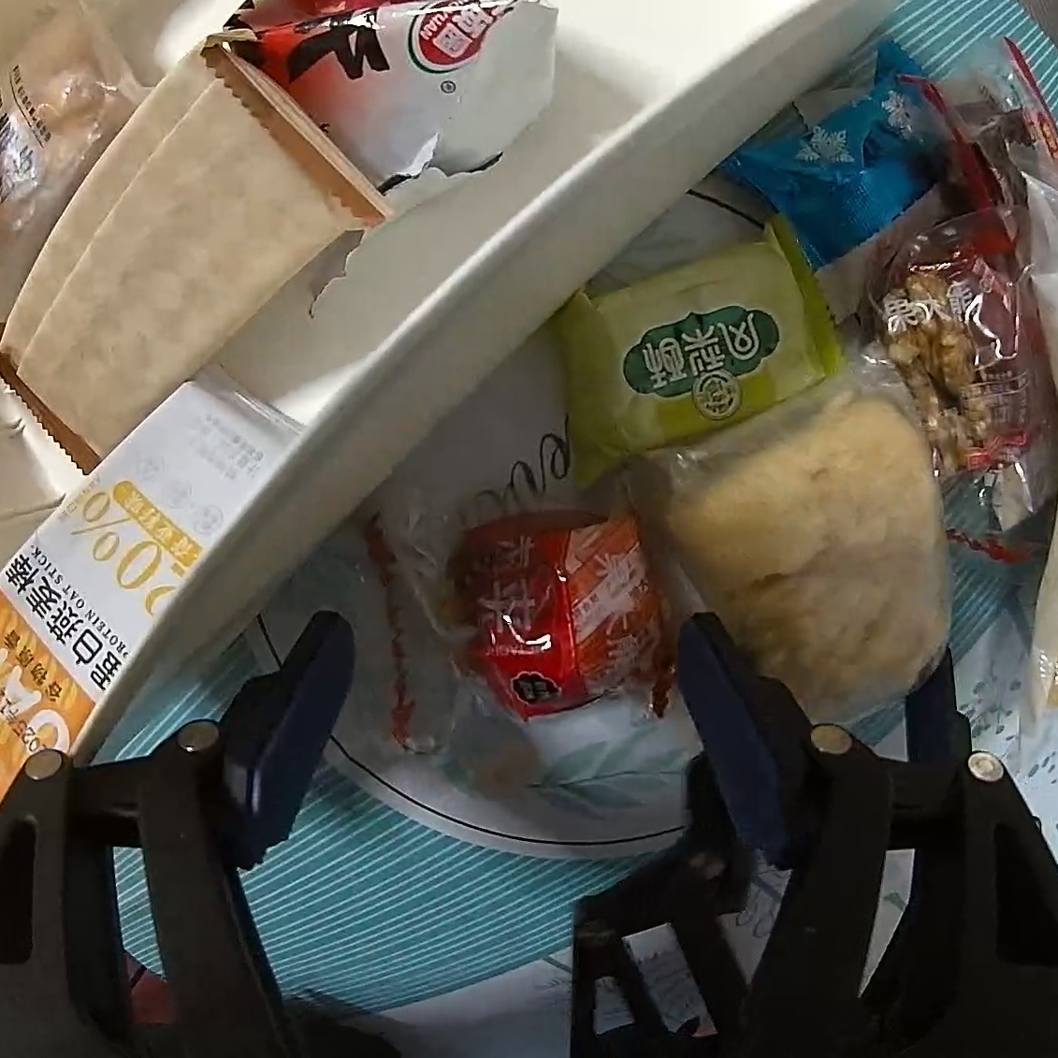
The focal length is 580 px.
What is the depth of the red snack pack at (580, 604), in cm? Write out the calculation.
Real size ≈ 3.9 cm
Endpoints: (473, 626), (655, 590)
Size in the image = √((655 − 473)² + (626 − 590)²) = 186 px
Depth = focal length × real size / size in the image = 580 × 3.9 / 186 = 12.2 cm
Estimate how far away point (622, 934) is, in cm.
9.8
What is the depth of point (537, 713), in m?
0.11
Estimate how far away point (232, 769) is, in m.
0.07
